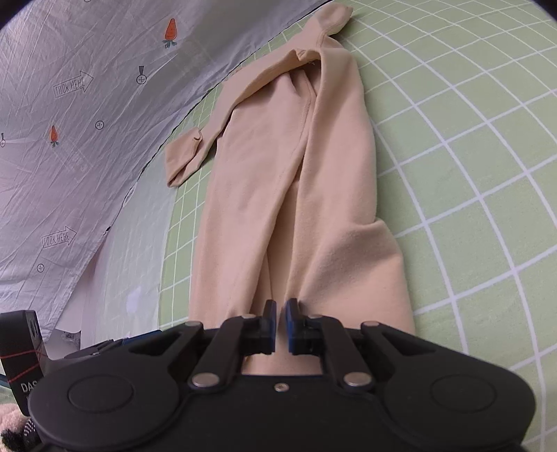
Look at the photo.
depth diff point <127, 155> - point <328, 279>: 19 in.
point <167, 124> or point <245, 309> farther away: Point <167, 124>.
point <260, 114> depth estimate: 10 in.
point <235, 337> camera range: 3 in.
